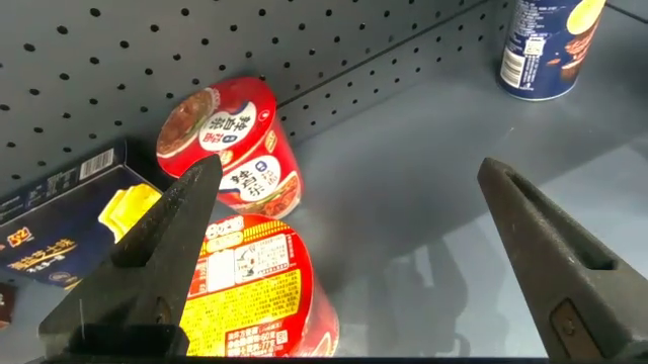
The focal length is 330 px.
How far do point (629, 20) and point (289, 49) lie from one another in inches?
13.21

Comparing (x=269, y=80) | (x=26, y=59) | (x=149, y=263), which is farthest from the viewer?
(x=269, y=80)

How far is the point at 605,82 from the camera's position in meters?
0.295

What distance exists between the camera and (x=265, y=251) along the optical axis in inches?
6.76

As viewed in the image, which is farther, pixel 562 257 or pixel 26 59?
pixel 26 59

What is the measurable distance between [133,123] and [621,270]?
0.308 m

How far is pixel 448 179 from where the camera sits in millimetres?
285

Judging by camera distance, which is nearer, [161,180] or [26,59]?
[26,59]

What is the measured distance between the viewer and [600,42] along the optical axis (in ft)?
1.054

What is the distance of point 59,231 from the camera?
10.95 inches

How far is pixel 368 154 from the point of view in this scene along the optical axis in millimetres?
324

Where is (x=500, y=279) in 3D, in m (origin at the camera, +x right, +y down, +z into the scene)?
(0.124, 0.066, 0.232)

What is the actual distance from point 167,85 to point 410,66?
0.742 ft

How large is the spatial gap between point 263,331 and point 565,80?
31.0cm

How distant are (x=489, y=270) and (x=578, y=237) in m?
0.171

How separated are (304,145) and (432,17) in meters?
0.171

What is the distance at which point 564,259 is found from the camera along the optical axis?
0.258ft

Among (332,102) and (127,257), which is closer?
(127,257)

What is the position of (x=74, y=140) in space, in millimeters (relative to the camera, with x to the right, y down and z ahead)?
(-197, -36, 267)

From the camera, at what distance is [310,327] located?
15.7 cm

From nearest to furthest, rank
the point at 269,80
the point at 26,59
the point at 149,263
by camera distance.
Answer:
the point at 149,263, the point at 26,59, the point at 269,80

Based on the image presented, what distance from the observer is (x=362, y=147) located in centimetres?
33.1

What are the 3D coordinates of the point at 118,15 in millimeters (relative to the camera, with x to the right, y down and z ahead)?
(-133, -111, 219)
